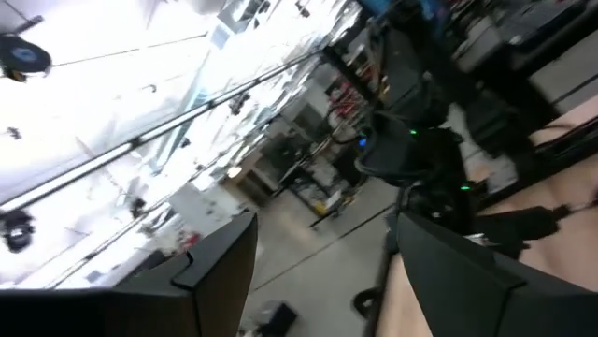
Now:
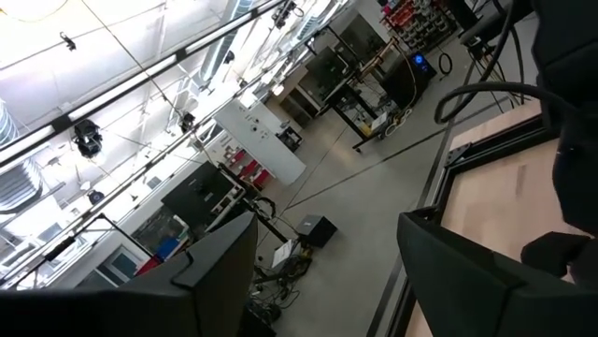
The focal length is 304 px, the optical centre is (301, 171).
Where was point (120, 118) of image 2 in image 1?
[60, 207]
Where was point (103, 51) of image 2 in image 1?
[52, 141]
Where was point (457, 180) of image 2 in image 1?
[393, 260]
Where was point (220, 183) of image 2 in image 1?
hidden
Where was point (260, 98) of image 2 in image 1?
[216, 180]
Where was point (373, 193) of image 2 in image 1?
[332, 272]
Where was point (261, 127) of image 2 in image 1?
[217, 210]
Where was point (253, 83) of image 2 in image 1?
[209, 166]
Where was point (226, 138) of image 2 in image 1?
[180, 222]
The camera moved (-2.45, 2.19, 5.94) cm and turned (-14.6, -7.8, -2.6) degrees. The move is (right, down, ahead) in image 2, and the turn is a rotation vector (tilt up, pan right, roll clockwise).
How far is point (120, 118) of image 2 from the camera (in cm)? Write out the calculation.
In image 1: (60, 207)
Lens distortion: small
Without the rotation = (60, 207) rotated by (14.6, 7.8, 2.6) degrees = (120, 120)
Disparity in y = 120 − 118 = 2 px, too small to triangulate
Depth ≈ 434.8 cm
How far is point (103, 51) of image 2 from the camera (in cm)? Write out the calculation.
In image 1: (52, 141)
Lens distortion: small
Without the rotation = (52, 141) rotated by (14.6, 7.8, 2.6) degrees = (105, 56)
Disparity in y = 56 − 51 = 5 px, too small to triangulate
Depth ≈ 320.2 cm
